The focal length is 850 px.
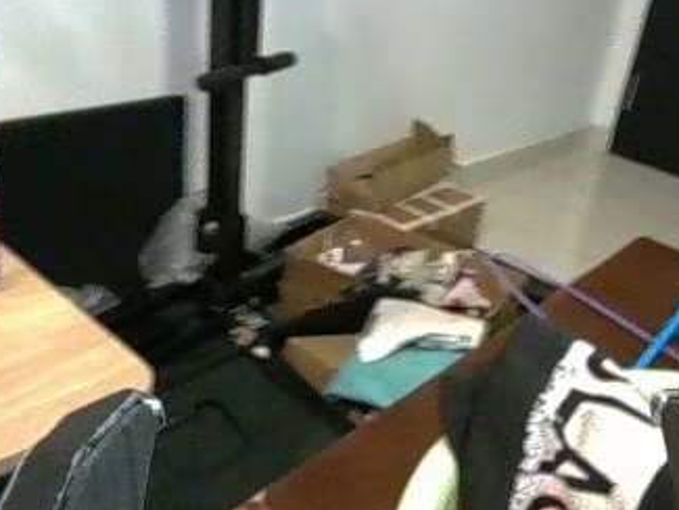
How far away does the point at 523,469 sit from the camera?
1.053ft

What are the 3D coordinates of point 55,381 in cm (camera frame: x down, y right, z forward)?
(7.5, -16.7, 50.1)

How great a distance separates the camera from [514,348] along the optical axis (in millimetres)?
358

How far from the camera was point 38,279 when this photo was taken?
1.964ft

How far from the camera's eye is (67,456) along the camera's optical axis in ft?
0.281

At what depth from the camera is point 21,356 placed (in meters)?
0.519

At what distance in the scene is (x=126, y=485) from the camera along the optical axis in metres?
0.095

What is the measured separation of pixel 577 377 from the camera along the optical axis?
0.335 metres

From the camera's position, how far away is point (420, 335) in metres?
1.387

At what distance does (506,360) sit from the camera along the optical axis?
0.356 metres

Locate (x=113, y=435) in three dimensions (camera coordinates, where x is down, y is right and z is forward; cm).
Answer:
(2.0, -2.5, 9.3)

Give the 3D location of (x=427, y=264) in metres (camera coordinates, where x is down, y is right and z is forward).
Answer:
(0.021, 0.183, 1.793)
